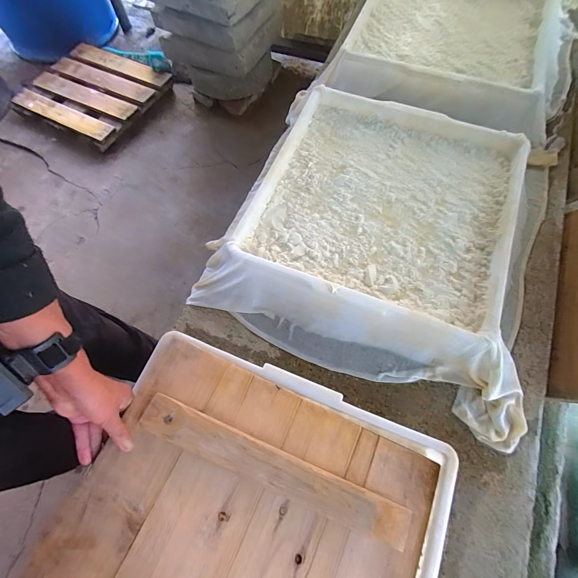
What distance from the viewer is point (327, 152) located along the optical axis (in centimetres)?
73.6

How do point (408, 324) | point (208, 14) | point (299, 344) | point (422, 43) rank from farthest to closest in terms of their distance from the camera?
point (208, 14), point (422, 43), point (299, 344), point (408, 324)

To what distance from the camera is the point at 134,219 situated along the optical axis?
1.290 metres

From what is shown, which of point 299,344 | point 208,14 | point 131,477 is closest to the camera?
point 131,477

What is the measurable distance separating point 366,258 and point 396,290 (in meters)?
0.083

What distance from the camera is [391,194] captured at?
693mm

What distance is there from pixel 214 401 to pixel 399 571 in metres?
0.317

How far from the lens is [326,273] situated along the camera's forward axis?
605 mm

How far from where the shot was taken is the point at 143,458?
1.378 feet

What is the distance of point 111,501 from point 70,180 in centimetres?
151.7

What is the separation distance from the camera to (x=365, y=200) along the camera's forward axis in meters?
0.682

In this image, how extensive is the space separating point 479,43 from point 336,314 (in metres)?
1.084

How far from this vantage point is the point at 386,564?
406 mm

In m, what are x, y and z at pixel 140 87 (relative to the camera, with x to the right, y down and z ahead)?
(-0.740, -0.998, 1.579)

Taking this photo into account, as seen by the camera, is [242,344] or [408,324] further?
[242,344]

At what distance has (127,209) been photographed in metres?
1.313

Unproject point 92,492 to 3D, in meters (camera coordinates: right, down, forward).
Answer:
(-0.249, 0.258, 0.403)

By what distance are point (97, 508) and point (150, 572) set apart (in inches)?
3.87

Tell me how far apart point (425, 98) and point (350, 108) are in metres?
0.279

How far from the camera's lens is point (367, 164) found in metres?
0.723

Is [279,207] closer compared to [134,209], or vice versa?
[279,207]

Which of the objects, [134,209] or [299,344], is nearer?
[299,344]

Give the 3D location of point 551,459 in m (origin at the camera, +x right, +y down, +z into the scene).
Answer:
(0.536, 0.349, 0.660)
